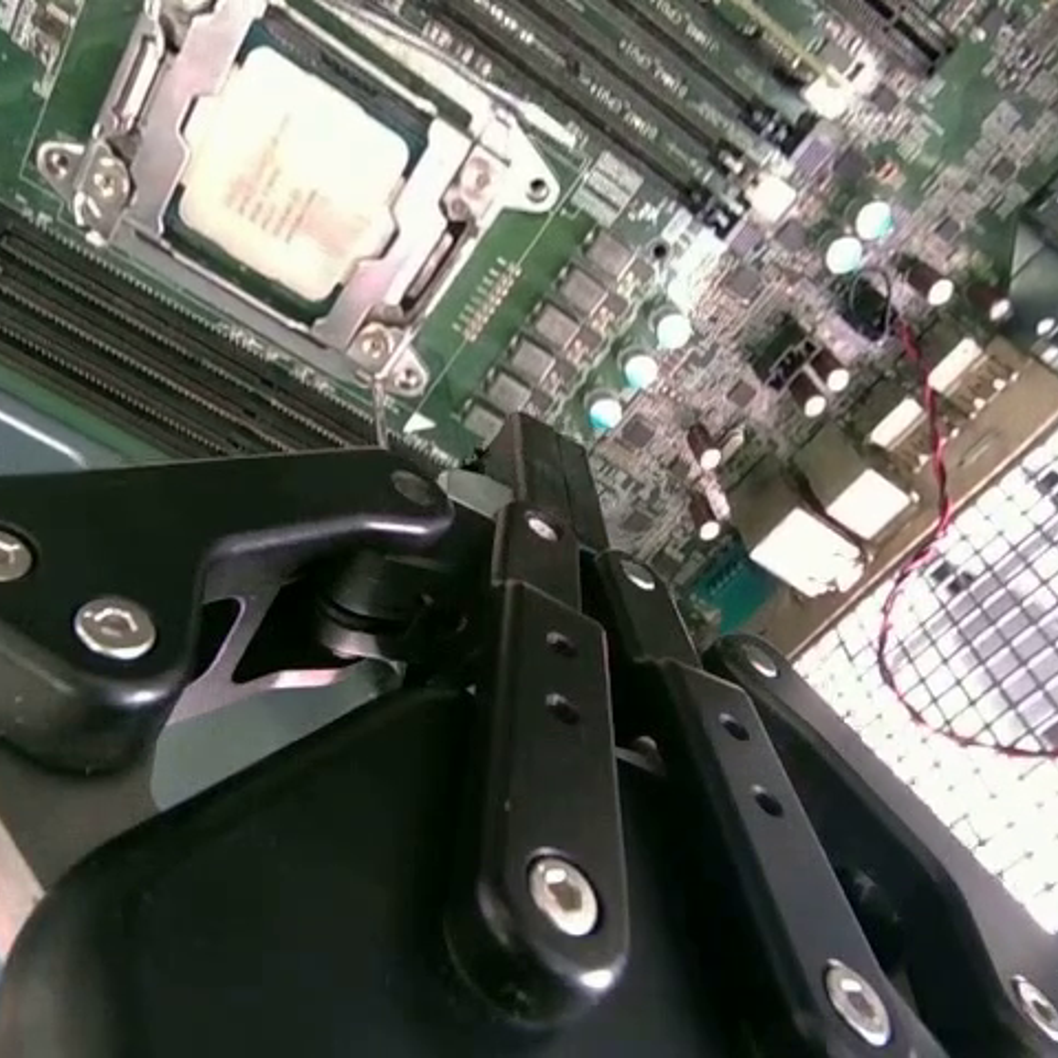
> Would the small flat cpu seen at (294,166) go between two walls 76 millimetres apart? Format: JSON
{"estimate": true}
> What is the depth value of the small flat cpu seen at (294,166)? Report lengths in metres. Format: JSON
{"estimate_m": 0.189}
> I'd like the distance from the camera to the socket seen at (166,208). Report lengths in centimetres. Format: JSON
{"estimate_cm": 19.6}
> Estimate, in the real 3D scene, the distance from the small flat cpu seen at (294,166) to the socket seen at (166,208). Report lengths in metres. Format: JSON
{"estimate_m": 0.032}
